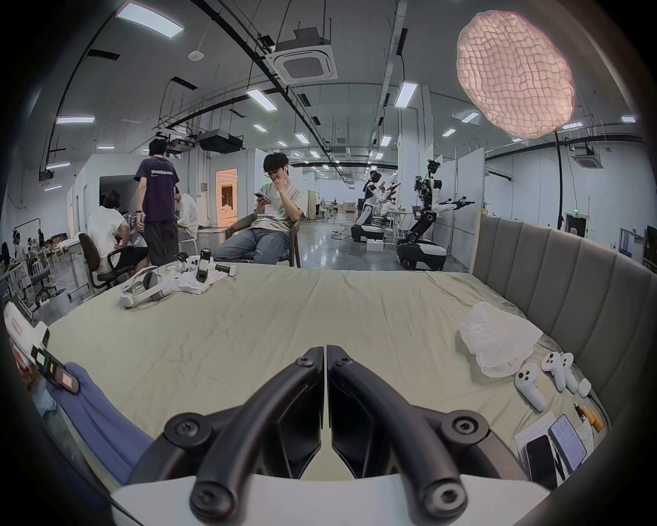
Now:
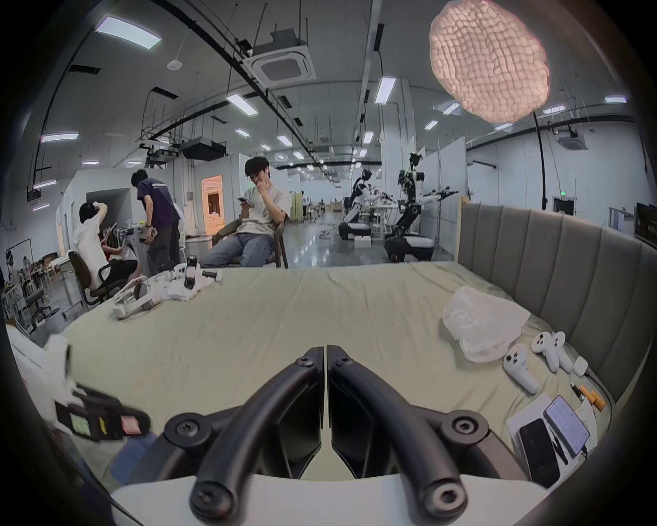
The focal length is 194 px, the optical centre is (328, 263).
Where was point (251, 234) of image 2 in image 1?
[266, 230]
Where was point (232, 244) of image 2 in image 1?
[246, 239]
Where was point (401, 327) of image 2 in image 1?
[419, 338]
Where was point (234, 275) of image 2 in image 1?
[247, 271]
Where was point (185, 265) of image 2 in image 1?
[198, 257]
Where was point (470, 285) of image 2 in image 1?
[485, 299]
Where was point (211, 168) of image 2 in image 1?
[226, 160]
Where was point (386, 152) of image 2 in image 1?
[402, 157]
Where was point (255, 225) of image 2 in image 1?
[270, 221]
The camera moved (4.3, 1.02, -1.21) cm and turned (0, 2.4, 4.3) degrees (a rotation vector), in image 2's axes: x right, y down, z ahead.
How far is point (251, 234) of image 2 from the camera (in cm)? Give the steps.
Same point in image 1: (266, 230)
Lens distortion: small
Corrected for the turn = (266, 230) rotated by (0, -2.4, -4.3) degrees = (255, 235)
Disparity in x = 255 − 251 = 4 px, too small to triangulate
Depth ≈ 146.5 cm
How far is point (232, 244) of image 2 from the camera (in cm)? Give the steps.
Same point in image 1: (246, 239)
Lens distortion: too large to triangulate
Depth ≈ 142.4 cm
